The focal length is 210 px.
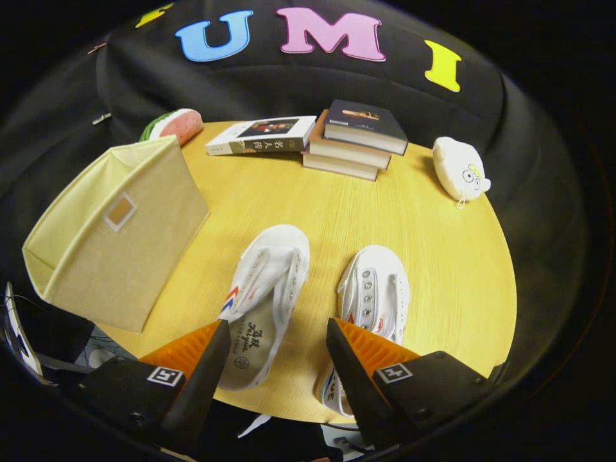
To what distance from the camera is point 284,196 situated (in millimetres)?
381

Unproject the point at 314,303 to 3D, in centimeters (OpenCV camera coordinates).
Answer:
(1.0, 10.5, 25.2)

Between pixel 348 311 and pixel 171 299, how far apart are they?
245 millimetres

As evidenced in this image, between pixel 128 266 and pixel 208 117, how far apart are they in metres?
0.810

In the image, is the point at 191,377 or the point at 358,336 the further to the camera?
the point at 358,336

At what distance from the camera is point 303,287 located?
26.6 cm

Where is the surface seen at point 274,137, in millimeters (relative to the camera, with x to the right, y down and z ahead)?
(-67, -233, 412)

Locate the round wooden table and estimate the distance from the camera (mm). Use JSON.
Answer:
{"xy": [442, 269], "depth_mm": 282}

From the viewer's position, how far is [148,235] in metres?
0.208

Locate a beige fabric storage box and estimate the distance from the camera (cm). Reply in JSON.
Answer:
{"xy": [117, 237], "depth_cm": 15.7}

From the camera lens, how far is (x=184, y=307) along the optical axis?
23.9 centimetres

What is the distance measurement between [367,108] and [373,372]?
2.032ft

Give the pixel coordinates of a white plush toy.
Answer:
(461, 169)

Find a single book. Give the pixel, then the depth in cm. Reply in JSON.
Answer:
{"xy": [262, 135], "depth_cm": 43.6}

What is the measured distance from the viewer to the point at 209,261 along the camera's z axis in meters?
0.290

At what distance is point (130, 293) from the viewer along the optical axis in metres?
0.184

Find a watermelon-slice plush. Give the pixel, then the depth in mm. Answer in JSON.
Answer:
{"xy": [175, 123], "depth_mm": 449}

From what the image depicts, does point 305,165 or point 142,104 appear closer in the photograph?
point 305,165

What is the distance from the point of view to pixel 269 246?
0.254 metres

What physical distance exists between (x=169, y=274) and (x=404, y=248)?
37.0 cm

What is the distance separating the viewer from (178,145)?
21.8 centimetres

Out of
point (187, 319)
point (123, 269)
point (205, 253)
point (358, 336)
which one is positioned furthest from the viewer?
point (205, 253)
